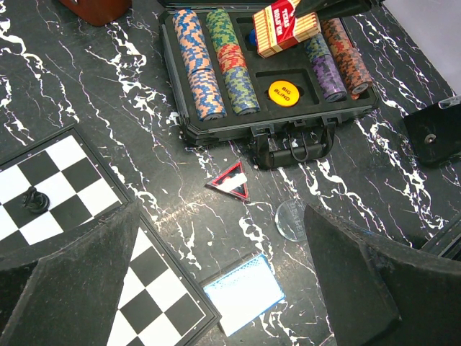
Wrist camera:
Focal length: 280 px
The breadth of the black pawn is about 2.2 cm.
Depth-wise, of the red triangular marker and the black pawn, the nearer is the black pawn.
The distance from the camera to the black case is 44.7 cm.
